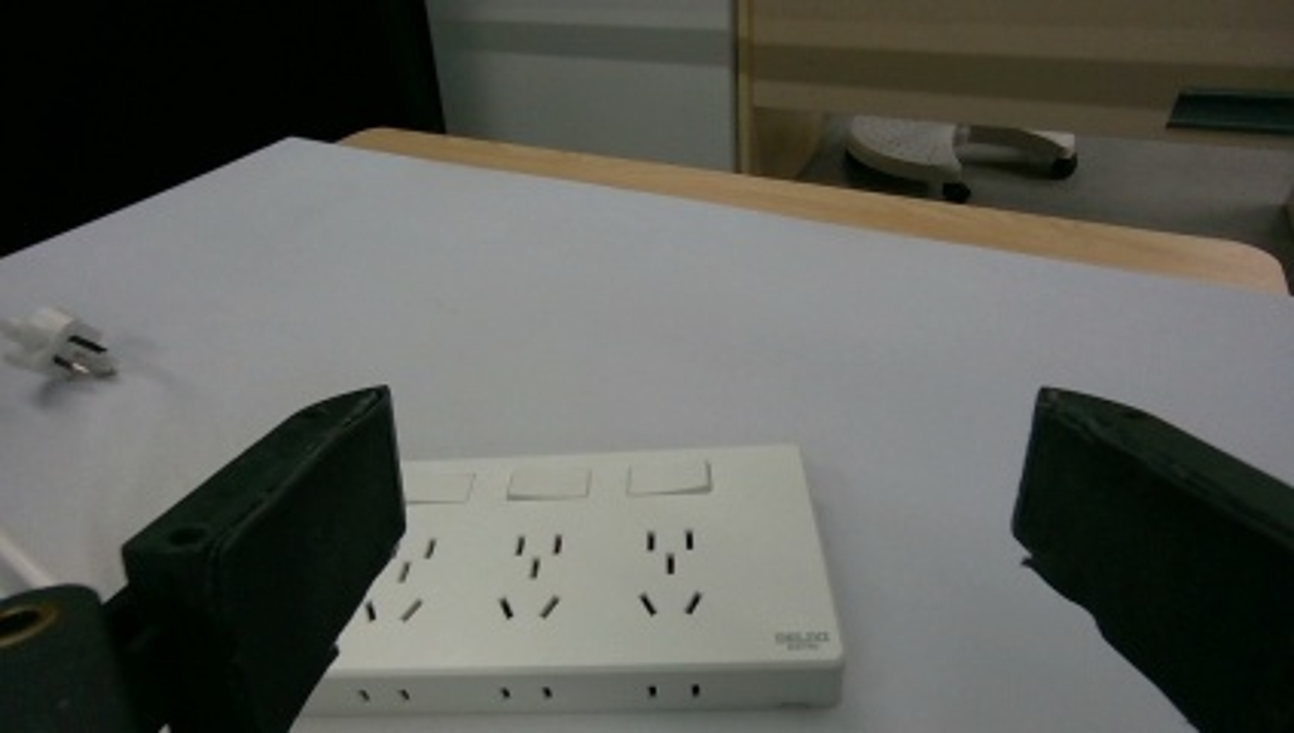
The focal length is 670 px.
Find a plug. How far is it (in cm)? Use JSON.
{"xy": [53, 346], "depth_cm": 34.2}
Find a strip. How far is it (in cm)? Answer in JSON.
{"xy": [611, 597], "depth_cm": 20.4}
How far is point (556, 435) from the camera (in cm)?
29.7
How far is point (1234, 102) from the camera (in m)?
1.08
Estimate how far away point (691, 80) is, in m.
1.50
